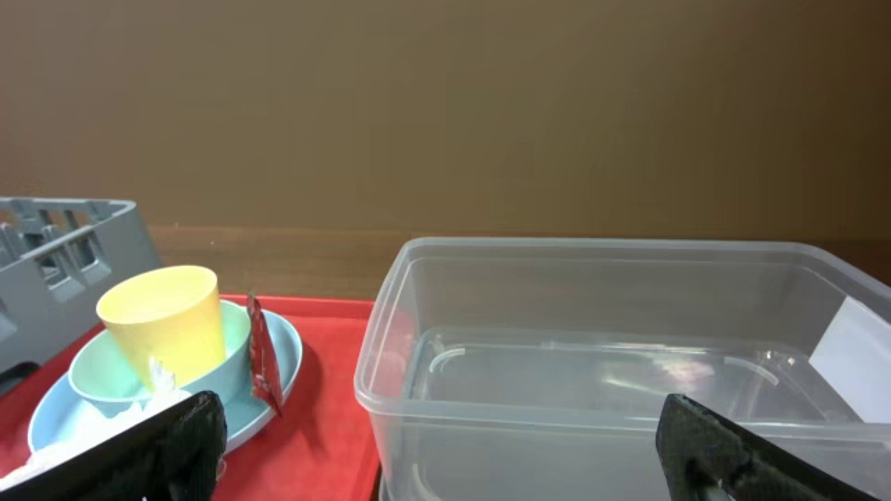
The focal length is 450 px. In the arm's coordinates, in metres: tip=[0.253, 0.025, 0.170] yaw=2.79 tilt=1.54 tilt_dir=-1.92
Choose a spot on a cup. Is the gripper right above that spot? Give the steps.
Cup: at (160, 323)
Going straight down, the gripper lands: below the picture
Error right in the picture ≈ -0.183 m
Error up in the picture ≈ 0.164 m
Picture right, in the arm's axes = (cos(yaw), sin(yaw)) = (cos(2.79), sin(2.79)) = (-0.939, 0.344)
Picture up, in the arm's axes = (-sin(yaw), cos(yaw)) = (-0.344, -0.939)
Move = error right * picture right + error up * picture up = -0.183 * (-0.939, 0.344) + 0.164 * (-0.344, -0.939) = (0.115, -0.217) m
Goal = tip + move = (0.253, 0.025) + (0.115, -0.217) = (0.368, -0.192) m
Length of the move = sqrt(0.115^2 + (-0.217)^2) = 0.246 m
Lined up (within 0.02 m)? 0.246 >= 0.02, so no
